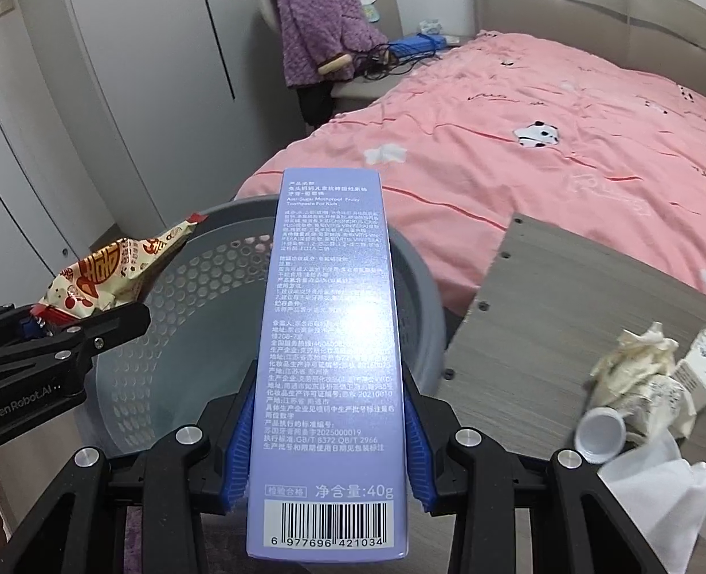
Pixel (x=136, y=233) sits 54.5 inches from the camera.
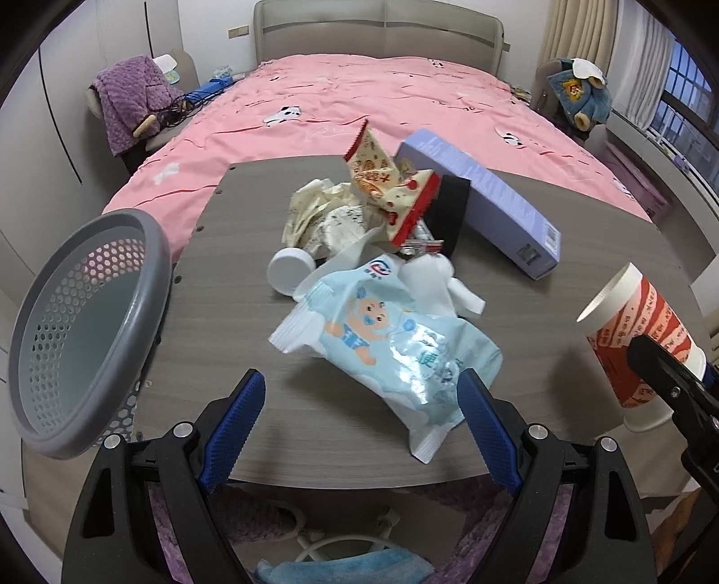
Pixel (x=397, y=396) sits 4.5 inches from the camera.
